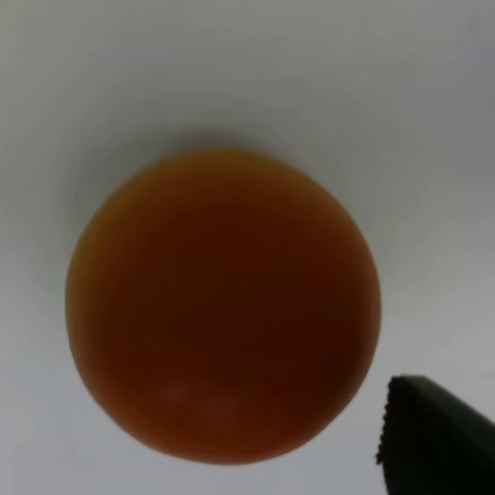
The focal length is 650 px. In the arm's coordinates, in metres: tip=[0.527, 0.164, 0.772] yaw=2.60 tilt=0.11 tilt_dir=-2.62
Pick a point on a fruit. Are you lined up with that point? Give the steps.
Fruit: pixel (223, 313)
Spot straight below the gripper: (190, 398)
Error right in the image ≈ 0.005 m
Error up in the image ≈ 0.021 m
Image right, in the arm's axes = (cos(yaw), sin(yaw)) = (cos(2.60), sin(2.60)) = (-0.857, 0.516)
Image up, in the arm's axes = (-sin(yaw), cos(yaw)) = (-0.516, -0.857)
Move = error right * image right + error up * image up = 0.005 * (-0.857, 0.516) + 0.021 * (-0.516, -0.857) = (-0.015, -0.015) m
Goal = tip + move = (0.527, 0.164) + (-0.015, -0.015) = (0.512, 0.149) m
Distance to move = sqrt((-0.015)^2 + (-0.015)^2) = 0.021 m
Lined up (within 0.02 m)? 0.021 >= 0.02, so no
